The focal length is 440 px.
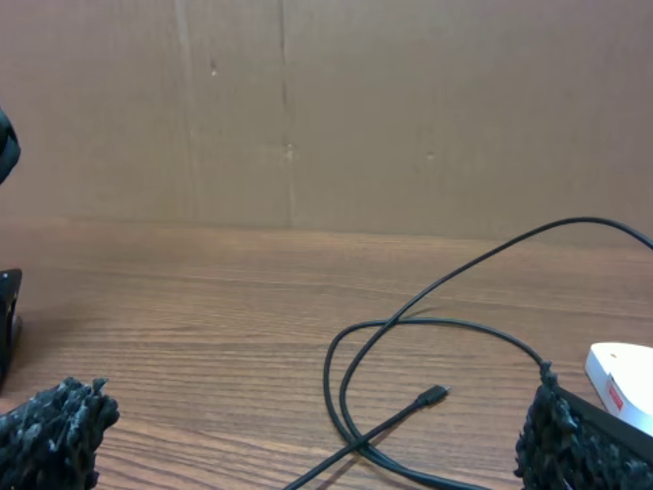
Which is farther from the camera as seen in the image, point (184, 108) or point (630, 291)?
point (184, 108)

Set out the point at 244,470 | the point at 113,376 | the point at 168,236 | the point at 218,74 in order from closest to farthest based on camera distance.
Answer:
the point at 244,470
the point at 113,376
the point at 218,74
the point at 168,236

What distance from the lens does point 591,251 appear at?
57.0 centimetres

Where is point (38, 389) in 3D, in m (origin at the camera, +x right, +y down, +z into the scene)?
(-0.241, 0.121, 0.362)

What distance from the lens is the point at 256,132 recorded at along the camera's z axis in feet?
2.012

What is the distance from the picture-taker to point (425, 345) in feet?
1.340

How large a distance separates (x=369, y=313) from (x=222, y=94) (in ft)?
1.192

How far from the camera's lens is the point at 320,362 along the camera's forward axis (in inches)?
15.32

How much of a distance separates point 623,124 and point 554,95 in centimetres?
8.8

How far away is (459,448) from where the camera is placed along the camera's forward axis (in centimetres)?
30.6

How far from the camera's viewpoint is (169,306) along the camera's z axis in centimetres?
47.3

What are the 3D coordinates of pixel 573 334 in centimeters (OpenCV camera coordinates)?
(23.2, 8.4, 41.7)

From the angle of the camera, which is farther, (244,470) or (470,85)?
(470,85)

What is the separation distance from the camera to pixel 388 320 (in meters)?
0.437

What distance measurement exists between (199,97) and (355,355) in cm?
42.2

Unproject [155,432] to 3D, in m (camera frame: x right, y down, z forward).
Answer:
(-0.126, 0.138, 0.321)

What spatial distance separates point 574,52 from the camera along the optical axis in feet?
1.660

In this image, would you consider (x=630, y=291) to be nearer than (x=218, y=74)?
Yes

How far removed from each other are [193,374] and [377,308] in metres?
0.194

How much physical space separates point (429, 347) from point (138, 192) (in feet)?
1.678

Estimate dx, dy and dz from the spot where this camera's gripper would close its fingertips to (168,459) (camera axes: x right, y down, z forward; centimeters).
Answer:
(-10.7, 11.3, 20.6)

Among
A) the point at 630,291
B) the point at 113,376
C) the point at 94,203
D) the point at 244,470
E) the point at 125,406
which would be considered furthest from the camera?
the point at 94,203

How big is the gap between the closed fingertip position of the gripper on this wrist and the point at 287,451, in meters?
0.238

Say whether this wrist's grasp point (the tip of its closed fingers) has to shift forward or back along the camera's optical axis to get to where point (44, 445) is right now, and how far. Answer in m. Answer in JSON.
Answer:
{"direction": "back", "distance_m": 0.021}

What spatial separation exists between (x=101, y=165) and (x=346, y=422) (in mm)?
568

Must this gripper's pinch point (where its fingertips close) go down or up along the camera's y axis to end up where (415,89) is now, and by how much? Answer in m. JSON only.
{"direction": "up", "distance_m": 0.230}

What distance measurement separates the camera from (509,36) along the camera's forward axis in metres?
0.512
